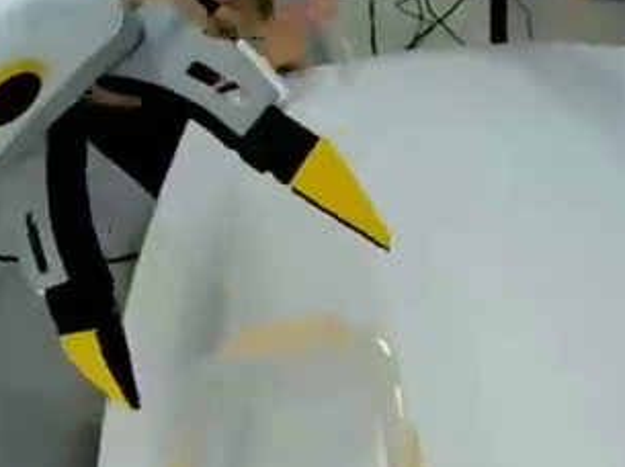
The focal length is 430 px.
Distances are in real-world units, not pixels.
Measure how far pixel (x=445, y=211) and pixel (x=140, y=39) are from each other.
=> 28.2 centimeters
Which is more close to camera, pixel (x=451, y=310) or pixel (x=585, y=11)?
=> pixel (x=451, y=310)
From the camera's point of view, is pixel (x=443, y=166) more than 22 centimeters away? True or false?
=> true
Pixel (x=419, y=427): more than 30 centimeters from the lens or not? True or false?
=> false
